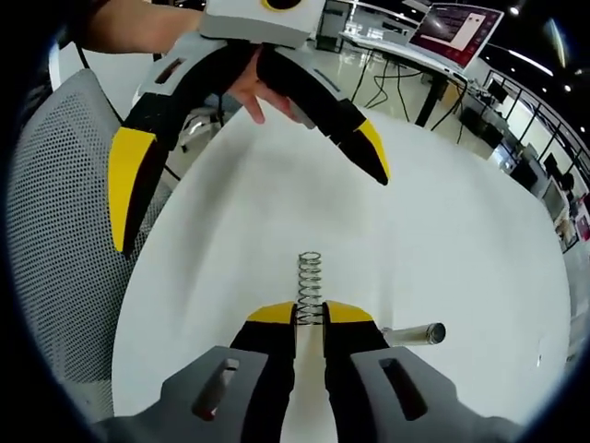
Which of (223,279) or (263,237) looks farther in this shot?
(263,237)

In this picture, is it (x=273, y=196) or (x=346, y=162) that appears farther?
(x=346, y=162)

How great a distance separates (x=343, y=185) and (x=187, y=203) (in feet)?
0.492

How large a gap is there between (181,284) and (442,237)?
0.788ft

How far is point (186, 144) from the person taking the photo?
1283 millimetres

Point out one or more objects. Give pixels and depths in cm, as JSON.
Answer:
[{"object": "spring", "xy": [310, 276], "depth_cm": 13.3}]

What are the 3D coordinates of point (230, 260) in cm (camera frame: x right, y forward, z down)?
(-5.3, 13.3, 3.1)

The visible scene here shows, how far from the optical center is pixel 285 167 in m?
0.194

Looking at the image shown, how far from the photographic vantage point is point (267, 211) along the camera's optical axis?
0.528 ft

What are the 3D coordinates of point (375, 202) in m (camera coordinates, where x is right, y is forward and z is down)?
(0.070, 0.180, -0.015)

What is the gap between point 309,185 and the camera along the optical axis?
18.3 centimetres

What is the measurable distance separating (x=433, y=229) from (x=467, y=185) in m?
0.159

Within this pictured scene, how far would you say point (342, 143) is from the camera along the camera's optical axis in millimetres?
128

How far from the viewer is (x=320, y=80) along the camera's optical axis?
11.3cm

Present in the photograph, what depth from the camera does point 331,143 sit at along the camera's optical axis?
22.9 centimetres

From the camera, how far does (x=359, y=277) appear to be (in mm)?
136

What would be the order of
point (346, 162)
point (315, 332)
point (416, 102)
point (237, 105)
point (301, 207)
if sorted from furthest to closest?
point (416, 102)
point (237, 105)
point (346, 162)
point (301, 207)
point (315, 332)

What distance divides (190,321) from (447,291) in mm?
209
